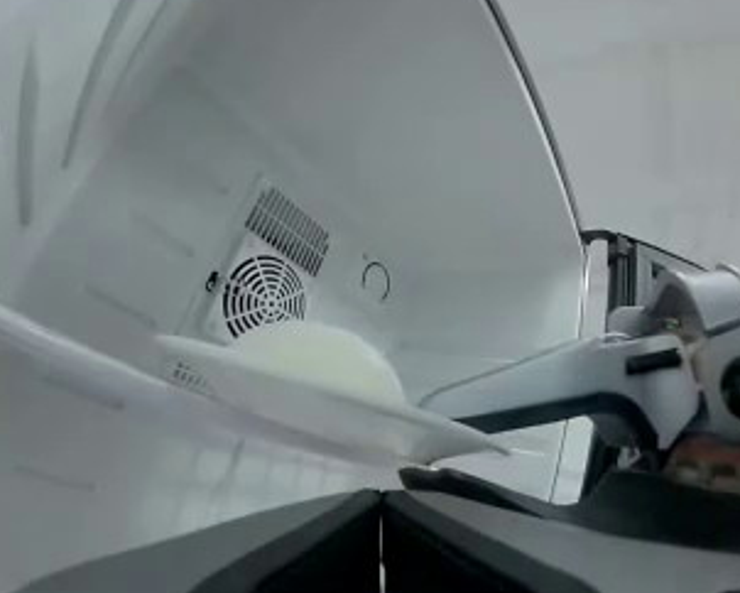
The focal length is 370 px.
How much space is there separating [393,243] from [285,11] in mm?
253

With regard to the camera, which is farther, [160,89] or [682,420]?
[160,89]

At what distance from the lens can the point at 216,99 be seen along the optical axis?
0.270 metres

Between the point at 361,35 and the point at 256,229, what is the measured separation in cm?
16.9

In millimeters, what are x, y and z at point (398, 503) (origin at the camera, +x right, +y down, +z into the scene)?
(8, 57, 93)

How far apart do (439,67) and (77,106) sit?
0.198m

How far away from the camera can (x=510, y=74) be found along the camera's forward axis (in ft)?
0.672

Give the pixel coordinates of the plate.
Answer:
(290,381)

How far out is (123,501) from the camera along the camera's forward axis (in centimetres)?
21.0

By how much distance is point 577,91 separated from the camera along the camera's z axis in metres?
2.248

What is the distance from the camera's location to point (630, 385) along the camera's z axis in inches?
4.68

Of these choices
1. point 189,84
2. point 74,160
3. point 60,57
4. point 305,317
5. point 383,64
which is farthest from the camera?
point 305,317

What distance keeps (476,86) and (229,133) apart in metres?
0.193

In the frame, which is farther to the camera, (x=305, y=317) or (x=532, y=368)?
(x=305, y=317)

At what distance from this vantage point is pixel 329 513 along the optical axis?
3.43 inches

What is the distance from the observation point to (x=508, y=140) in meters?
0.249

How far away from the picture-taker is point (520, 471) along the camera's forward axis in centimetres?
27.7

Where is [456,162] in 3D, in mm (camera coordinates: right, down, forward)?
(68, -106, 281)
